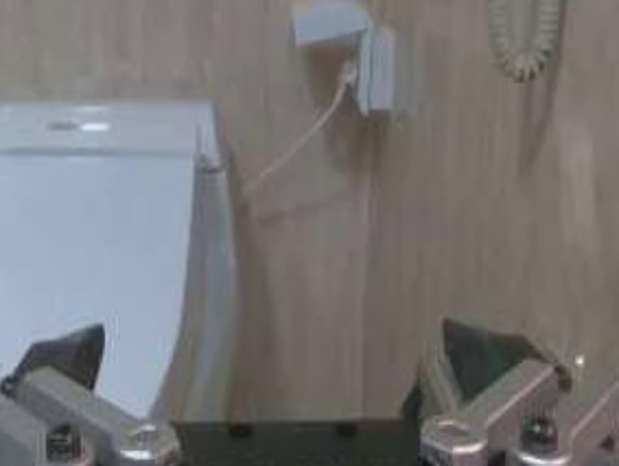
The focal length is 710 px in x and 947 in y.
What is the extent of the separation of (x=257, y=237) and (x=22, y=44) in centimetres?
48.0

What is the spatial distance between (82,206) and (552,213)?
0.537 meters

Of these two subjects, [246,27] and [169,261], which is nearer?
[169,261]

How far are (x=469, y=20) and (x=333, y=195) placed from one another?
533 millimetres

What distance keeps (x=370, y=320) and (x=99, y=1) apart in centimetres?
62.8

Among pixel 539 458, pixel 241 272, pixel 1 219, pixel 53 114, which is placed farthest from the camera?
pixel 241 272

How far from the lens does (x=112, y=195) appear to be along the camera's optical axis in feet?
2.852

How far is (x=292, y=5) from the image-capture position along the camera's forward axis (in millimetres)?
1200

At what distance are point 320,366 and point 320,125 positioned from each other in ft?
1.110

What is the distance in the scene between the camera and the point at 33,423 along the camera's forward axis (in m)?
0.147

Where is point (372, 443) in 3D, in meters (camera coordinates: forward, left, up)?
(0.158, -0.013, -0.033)

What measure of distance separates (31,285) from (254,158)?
1.783 feet

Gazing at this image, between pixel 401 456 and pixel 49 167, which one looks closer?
pixel 401 456

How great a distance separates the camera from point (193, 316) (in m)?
0.829

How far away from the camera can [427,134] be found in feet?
3.050

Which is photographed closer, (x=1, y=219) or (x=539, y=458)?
(x=539, y=458)

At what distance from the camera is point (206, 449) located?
0.502 ft

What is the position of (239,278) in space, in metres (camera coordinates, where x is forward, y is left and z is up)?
(1.309, 0.130, -0.060)

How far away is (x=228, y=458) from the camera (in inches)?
5.98

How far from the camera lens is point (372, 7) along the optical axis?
1.210 meters

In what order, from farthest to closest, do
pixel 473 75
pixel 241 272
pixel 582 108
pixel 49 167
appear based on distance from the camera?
pixel 241 272, pixel 49 167, pixel 473 75, pixel 582 108

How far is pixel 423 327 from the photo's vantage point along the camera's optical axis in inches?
37.97

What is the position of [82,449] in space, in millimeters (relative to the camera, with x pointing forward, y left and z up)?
(140, 45, -31)
